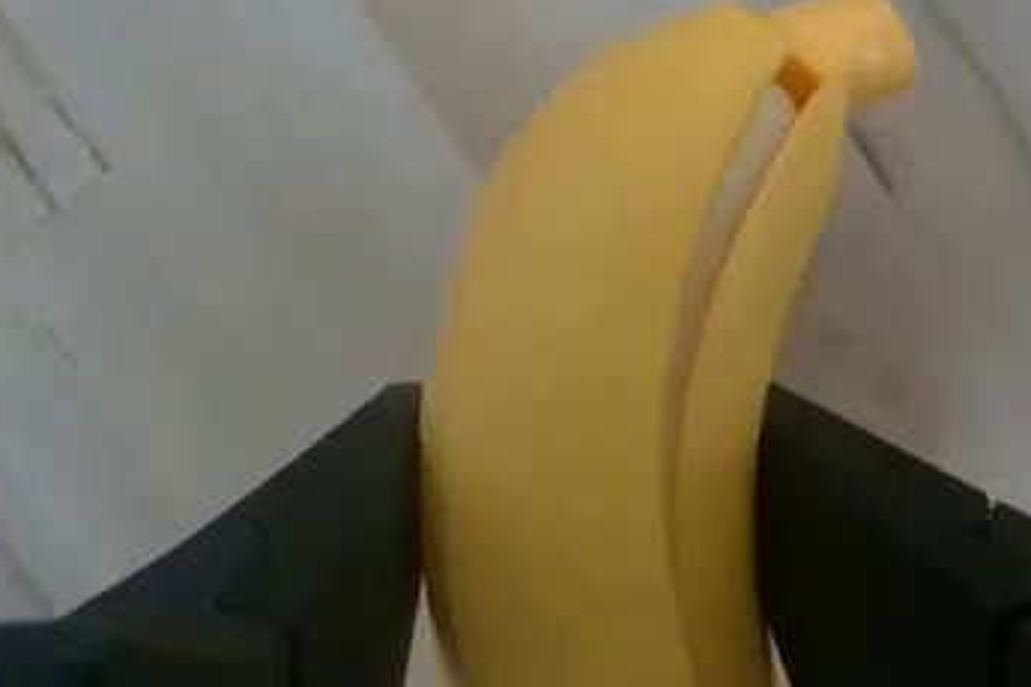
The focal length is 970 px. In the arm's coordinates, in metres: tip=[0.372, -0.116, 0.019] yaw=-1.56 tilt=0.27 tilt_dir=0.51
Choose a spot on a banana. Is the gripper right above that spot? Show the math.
Banana: at (605, 488)
Spot straight below the gripper: (581, 416)
Offset right in the picture ~ 0.003 m
Offset up in the picture ~ 0.002 m
Picture right, in the arm's axes = (cos(yaw), sin(yaw)) = (cos(-1.56), sin(-1.56)) = (0.011, -1.000)
Picture up, in the arm's axes = (-sin(yaw), cos(yaw)) = (1.000, 0.011)
Move = offset right * picture right + offset up * picture up = 0.003 * (0.011, -1.000) + 0.002 * (1.000, 0.011) = (0.002, -0.003) m
New position = tip + move = (0.372, -0.116) + (0.002, -0.003) = (0.374, -0.119) m
Distance to move = sqrt(0.002**2 + (-0.003)**2) = 0.004 m
Lined up (within 0.02 m)? 0.004 < 0.02, so yes
